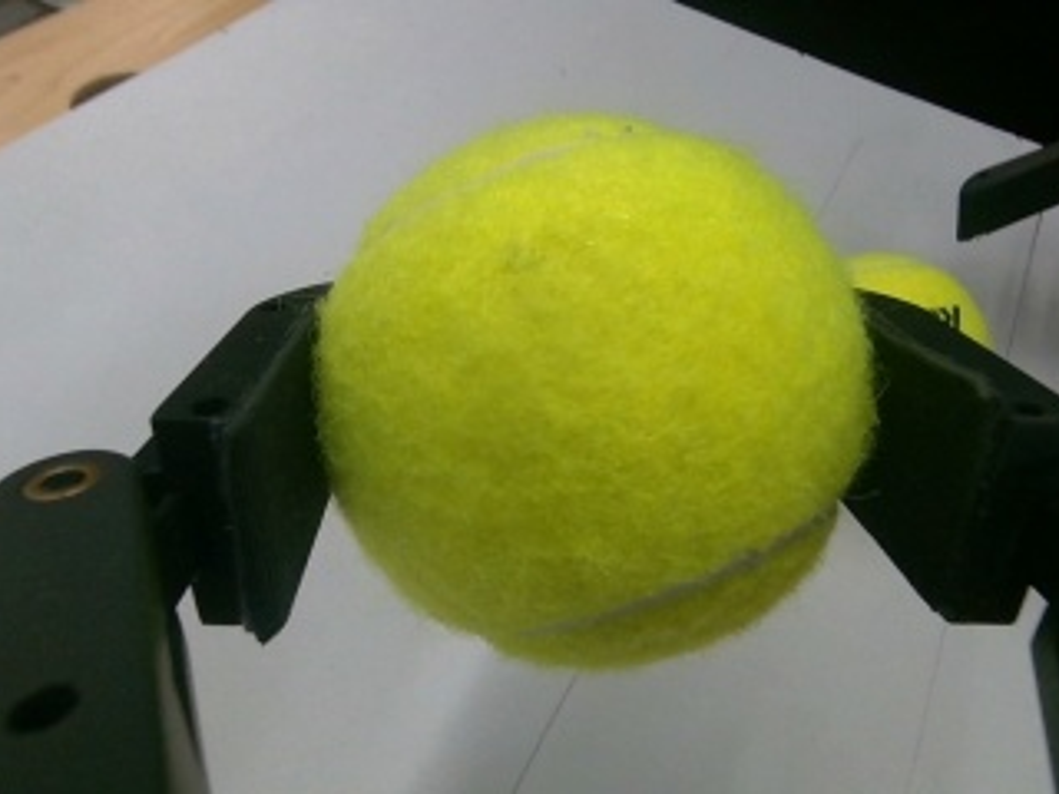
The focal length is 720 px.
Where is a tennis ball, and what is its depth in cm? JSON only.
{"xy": [901, 276], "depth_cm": 21.7}
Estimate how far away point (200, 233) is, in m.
0.277
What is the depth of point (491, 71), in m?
0.369
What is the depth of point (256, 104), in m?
0.328
